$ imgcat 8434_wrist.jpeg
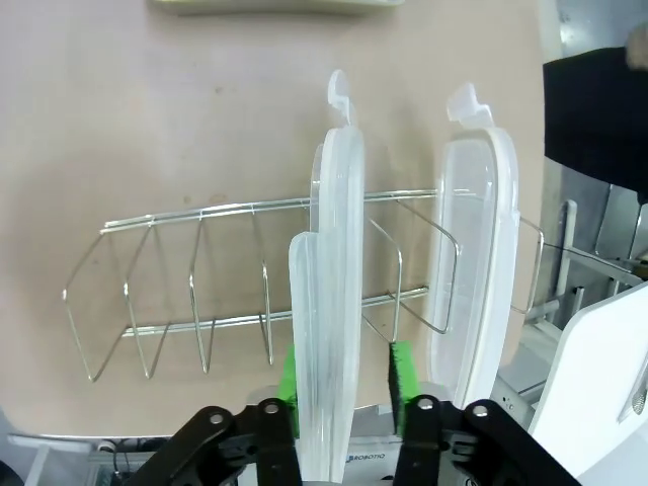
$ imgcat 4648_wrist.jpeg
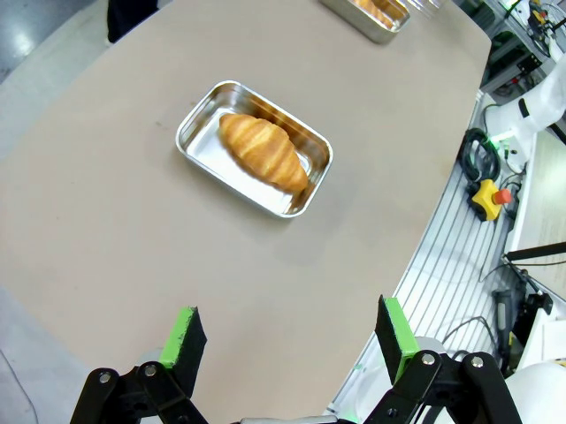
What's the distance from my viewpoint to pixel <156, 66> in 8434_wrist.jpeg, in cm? The depth is 21.9 centimeters.
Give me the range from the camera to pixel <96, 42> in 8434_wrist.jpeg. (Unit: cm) Looks like 20.4 centimeters.
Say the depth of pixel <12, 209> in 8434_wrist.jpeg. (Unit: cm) The depth is 23.0 centimeters.
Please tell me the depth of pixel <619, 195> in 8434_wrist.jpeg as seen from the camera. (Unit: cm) Around 128.6 centimeters.
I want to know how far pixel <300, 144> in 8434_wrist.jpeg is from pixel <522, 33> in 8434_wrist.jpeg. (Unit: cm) Somewhere around 21.9 centimeters.
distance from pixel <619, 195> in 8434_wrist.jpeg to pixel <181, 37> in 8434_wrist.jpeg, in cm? I get 184.4 centimeters.
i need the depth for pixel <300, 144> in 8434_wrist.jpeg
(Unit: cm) That's 24.9 centimeters.
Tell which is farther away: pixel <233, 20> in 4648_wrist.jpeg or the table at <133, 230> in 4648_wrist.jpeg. Pixel <233, 20> in 4648_wrist.jpeg, by depth.
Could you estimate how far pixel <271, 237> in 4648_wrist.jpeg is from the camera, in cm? About 43.4 centimeters.
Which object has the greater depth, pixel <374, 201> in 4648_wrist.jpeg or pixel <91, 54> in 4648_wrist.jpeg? That would be pixel <91, 54> in 4648_wrist.jpeg.
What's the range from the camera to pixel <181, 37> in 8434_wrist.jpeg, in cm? Roughly 21.5 centimeters from the viewpoint.
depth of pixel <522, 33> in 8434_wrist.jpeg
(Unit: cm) Its depth is about 23.9 centimeters.
